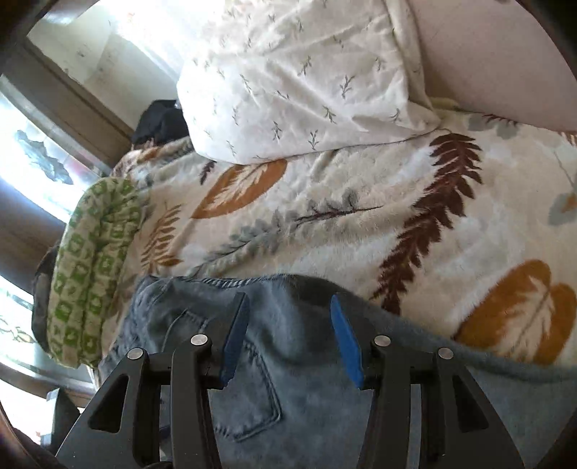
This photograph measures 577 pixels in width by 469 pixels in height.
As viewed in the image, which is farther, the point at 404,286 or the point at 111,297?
the point at 111,297

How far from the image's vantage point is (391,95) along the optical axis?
154mm

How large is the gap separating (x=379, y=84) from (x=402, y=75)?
1.14 inches

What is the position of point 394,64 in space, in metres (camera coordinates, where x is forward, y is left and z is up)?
(0.148, -0.108, 0.176)

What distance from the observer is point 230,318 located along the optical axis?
9.1 cm

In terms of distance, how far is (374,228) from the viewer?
7.06 inches

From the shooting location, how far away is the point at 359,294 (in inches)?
6.50

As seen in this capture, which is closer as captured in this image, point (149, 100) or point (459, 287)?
point (459, 287)

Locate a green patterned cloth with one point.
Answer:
(90, 271)

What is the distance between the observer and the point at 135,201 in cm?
43.0

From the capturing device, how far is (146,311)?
20.3 centimetres

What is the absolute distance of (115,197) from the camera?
1.281 ft

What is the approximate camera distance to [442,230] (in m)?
0.148

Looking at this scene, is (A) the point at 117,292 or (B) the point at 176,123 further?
(B) the point at 176,123

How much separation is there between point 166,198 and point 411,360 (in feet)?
1.574

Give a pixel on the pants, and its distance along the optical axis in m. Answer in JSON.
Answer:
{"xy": [296, 379], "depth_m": 0.136}

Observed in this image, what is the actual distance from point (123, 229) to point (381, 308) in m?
0.517

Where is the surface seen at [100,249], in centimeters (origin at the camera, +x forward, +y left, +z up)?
(37.2, 42.4, -2.0)

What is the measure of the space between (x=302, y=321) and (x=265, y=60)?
0.838 feet
